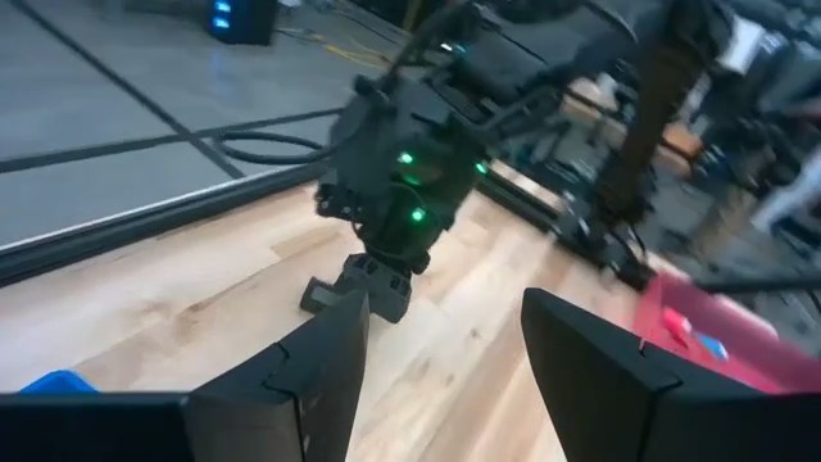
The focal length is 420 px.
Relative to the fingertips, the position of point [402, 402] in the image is lower.
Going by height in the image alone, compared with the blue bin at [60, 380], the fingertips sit higher.
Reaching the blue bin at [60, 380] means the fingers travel 20.9cm left, 10.1cm down and 9.2cm forward.
